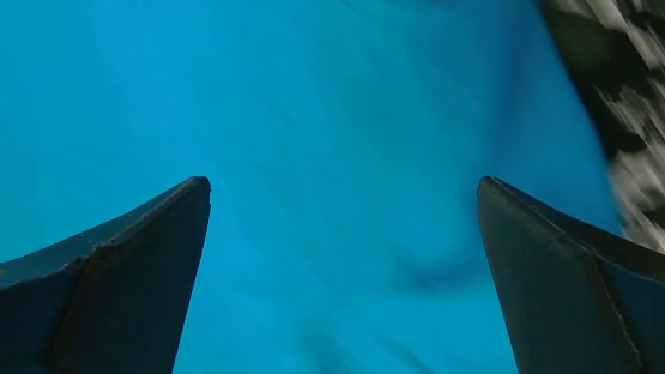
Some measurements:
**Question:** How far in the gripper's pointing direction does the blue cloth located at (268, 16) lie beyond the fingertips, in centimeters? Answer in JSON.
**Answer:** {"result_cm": 13.7}

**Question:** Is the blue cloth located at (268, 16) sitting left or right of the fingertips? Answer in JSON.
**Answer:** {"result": "left"}

